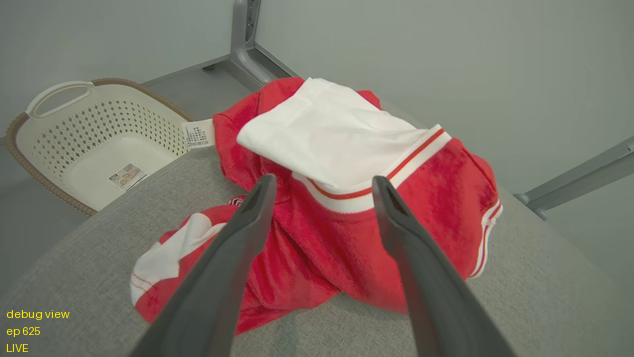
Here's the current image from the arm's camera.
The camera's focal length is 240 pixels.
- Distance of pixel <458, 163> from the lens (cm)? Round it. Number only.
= 17
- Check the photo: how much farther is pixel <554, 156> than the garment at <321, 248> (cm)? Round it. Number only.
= 38
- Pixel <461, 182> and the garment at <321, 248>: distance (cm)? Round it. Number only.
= 11
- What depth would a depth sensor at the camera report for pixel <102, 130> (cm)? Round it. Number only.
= 54
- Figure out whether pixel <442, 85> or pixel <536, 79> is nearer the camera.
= pixel <536, 79>
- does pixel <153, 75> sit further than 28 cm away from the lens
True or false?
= True
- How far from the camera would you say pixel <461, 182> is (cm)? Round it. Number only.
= 17
